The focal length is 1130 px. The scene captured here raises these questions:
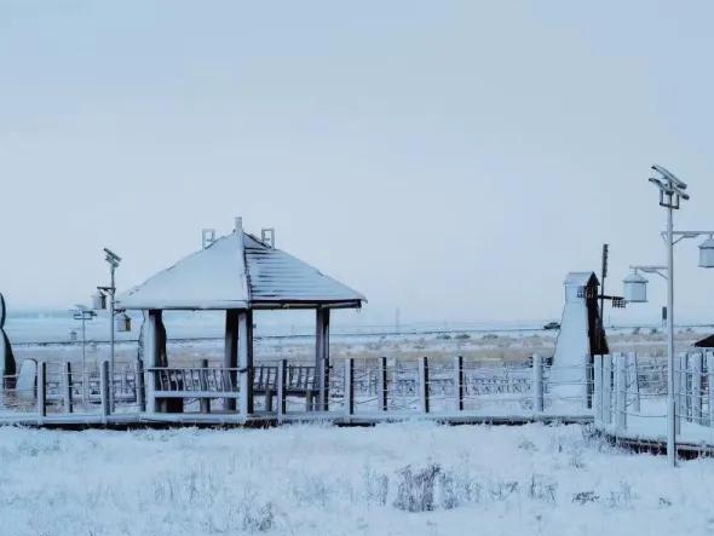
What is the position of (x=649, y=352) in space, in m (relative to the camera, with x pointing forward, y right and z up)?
(54.03, 14.05, -4.08)

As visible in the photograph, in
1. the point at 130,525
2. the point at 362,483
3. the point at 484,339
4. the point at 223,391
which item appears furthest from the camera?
the point at 484,339

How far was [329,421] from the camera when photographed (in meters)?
22.4

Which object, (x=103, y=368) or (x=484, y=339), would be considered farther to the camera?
(x=484, y=339)

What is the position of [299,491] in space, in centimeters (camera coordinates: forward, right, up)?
(1232, -62, -242)

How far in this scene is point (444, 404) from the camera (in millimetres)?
23367

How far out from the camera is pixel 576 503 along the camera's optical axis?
11329mm

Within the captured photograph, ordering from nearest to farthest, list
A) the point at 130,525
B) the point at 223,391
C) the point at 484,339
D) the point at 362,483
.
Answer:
the point at 130,525, the point at 362,483, the point at 223,391, the point at 484,339

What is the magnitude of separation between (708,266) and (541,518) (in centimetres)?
499

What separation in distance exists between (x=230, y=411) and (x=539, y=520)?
1341 centimetres

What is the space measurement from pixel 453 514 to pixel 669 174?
17.9ft

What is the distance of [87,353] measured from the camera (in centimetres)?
6325

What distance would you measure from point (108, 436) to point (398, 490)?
10596mm

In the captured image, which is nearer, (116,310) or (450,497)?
(450,497)

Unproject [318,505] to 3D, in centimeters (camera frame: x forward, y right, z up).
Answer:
(1155, -38, -241)

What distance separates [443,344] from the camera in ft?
224

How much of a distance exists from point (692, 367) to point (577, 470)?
428 centimetres

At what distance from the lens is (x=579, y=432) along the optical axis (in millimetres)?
19098

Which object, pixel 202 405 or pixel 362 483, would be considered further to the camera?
pixel 202 405

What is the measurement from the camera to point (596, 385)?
18.3 meters

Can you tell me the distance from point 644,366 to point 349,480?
1041cm

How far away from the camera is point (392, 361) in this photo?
48.0m

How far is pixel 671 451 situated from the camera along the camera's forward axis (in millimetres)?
14113
